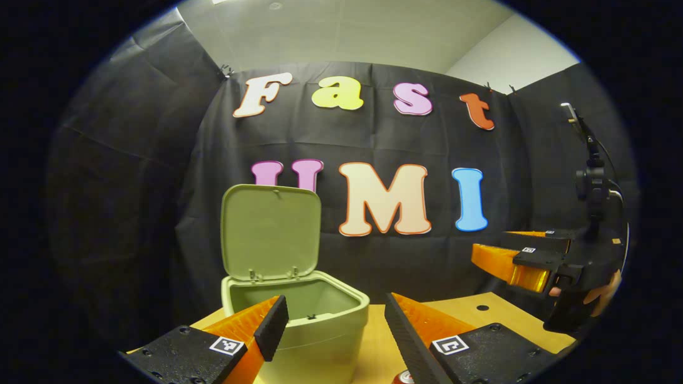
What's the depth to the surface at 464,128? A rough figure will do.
Roughly 77 cm.
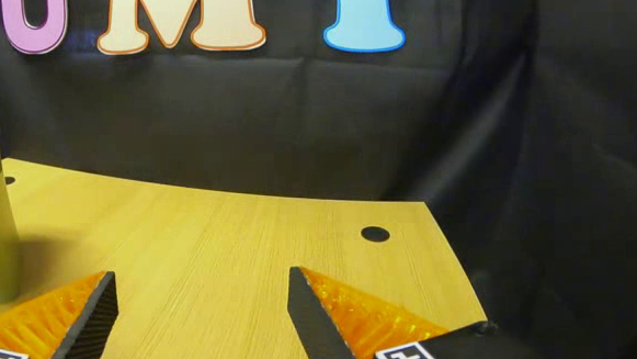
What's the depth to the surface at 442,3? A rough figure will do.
Roughly 71 cm.
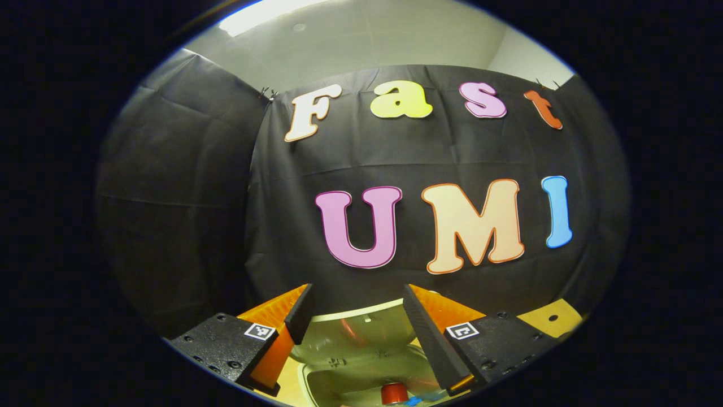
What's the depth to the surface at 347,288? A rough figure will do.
Roughly 61 cm.
